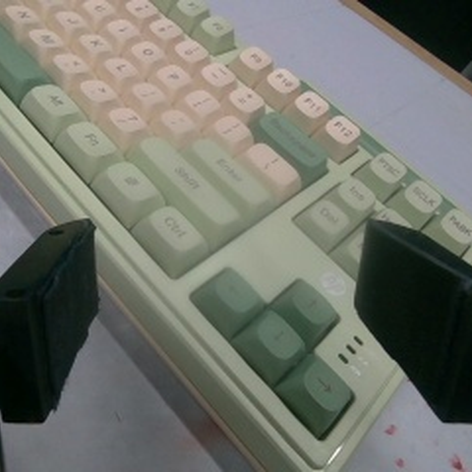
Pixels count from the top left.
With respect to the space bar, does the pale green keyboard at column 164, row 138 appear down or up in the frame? Down
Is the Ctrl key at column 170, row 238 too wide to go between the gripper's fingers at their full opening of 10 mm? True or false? True
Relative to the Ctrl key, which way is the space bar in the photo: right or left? Left
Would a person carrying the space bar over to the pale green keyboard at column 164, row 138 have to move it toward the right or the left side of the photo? Right
